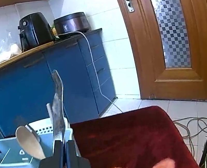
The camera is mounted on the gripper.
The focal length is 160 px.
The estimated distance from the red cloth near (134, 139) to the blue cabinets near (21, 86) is 27.1 inches.
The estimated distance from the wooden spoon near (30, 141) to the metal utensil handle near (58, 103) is 4.8 inches.
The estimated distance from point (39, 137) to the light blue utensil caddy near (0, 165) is 3.0 inches.
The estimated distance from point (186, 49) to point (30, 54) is 48.8 inches.
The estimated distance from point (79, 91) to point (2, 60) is 24.9 inches.
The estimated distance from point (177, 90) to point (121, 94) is 24.9 inches.
